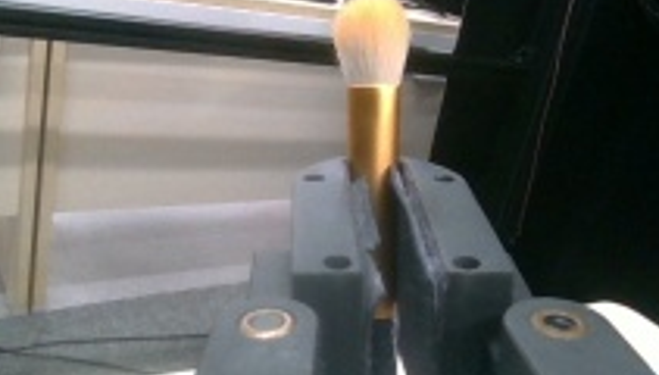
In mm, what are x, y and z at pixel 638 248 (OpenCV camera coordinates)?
(629, 124, 1397)

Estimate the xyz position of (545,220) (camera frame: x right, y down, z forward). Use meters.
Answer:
(0.476, 0.072, 1.514)

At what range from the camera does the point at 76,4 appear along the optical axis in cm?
108.0

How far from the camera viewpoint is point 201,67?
4.798 feet

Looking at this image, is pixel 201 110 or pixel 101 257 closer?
pixel 201 110

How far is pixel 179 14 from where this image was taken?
1.20 meters

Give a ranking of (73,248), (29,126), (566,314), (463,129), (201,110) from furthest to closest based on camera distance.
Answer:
(73,248) → (201,110) → (463,129) → (29,126) → (566,314)

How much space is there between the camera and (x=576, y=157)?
1479mm

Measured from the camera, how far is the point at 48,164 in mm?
1357

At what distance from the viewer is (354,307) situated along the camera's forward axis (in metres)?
0.08

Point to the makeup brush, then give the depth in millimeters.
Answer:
(370, 95), 114 millimeters

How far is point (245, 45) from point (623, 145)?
33.60 inches

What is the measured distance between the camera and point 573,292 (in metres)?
1.56

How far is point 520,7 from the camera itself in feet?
4.43

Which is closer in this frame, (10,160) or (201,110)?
(10,160)

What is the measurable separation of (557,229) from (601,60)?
381 millimetres

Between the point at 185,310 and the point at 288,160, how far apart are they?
0.45 m

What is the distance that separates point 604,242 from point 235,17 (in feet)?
2.98
